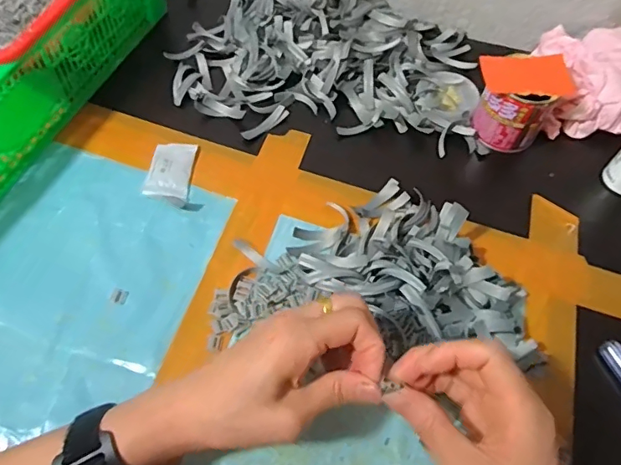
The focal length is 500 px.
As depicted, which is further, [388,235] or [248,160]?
[248,160]

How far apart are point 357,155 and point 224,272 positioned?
17.8 centimetres

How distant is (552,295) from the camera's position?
428 millimetres

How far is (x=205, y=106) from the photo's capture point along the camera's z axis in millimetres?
512

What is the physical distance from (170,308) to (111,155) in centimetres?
18.3

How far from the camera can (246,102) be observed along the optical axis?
1.723ft

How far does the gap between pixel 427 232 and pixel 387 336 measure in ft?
0.325

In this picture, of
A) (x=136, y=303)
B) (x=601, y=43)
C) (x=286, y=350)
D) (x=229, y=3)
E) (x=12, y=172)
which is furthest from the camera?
(x=229, y=3)

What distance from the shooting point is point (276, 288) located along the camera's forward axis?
0.406m

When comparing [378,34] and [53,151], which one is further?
[378,34]

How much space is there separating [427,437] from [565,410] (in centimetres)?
15.4

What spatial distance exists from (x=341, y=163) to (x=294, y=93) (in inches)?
3.92

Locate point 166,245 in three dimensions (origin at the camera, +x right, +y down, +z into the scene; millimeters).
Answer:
(-125, 11, 432)

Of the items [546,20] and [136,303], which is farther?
[546,20]

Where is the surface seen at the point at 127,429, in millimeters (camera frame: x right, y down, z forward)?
(-107, 115, 294)

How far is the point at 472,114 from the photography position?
51.9cm

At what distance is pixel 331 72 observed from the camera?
0.527m

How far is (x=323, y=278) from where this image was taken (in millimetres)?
402

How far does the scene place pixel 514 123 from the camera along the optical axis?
47.3 centimetres

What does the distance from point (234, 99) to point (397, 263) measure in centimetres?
25.3

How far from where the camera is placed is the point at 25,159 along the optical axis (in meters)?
0.477

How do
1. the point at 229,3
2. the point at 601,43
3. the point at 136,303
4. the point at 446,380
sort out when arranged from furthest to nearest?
the point at 229,3
the point at 601,43
the point at 136,303
the point at 446,380

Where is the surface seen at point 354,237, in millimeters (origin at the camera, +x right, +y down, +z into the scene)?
(39, 5, 443)
